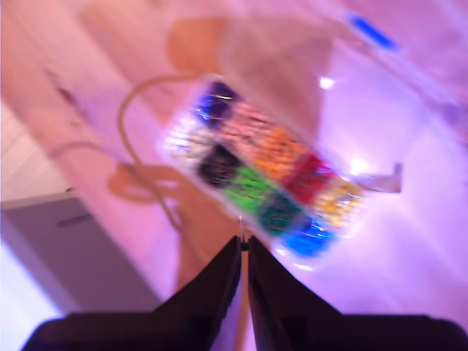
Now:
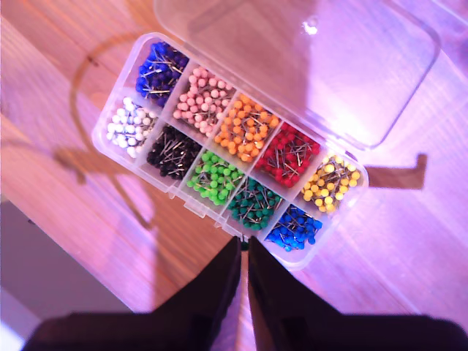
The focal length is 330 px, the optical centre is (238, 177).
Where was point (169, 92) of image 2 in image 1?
[221, 119]
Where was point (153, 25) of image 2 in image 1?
[214, 68]
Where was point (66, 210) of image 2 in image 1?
[122, 206]
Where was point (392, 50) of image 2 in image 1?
[396, 105]
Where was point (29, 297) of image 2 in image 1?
[74, 278]
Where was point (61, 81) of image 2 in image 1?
[137, 103]
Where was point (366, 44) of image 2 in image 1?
[377, 99]
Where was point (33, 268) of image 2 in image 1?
[84, 252]
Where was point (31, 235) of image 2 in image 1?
[89, 224]
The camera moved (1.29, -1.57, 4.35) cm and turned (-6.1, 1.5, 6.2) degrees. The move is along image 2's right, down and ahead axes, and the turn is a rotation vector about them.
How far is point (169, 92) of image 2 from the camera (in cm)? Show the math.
Same point in image 1: (221, 119)
Lens distortion: small
Corrected for the turn = (221, 119) rotated by (6.1, -1.5, -6.2) degrees = (204, 85)
Shift in x = 204 - 169 = 35 px
Pixels from centre = 204 - 238 = -34 px
Depth = (focal length × move right - pixels from centre × move ahead) / shift = (330 × 1.29 - (-34) × 4.35) / 35 = (425.7 - (-147.9)) / 35 = 573.6 / 35 = 16.4 cm
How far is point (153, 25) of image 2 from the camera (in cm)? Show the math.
Same point in image 1: (214, 68)
Lens distortion: small
Corrected for the turn = (214, 68) rotated by (6.1, -1.5, -6.2) degrees = (190, 31)
Shift in x = 190 - 153 = 37 px
Pixels from centre = 190 - 238 = -48 px
Depth = (focal length × move right - pixels from centre × move ahead) / shift = (330 × 1.29 - (-48) × 4.35) / 37 = (425.7 - (-208.8)) / 37 = 634.5 / 37 = 17.1 cm
